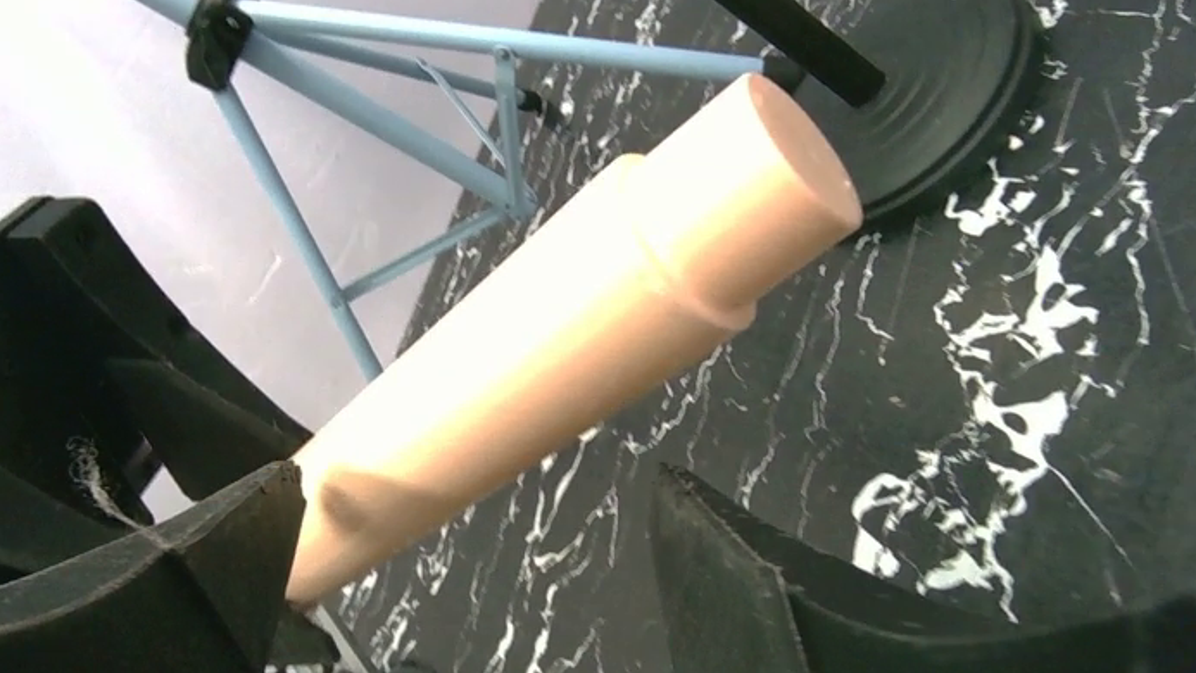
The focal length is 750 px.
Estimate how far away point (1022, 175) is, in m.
0.259
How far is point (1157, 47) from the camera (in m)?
0.237
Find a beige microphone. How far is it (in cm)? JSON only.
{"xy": [627, 290], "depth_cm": 11.6}
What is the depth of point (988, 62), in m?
0.269
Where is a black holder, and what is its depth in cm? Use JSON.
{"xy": [917, 94], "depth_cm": 28.7}
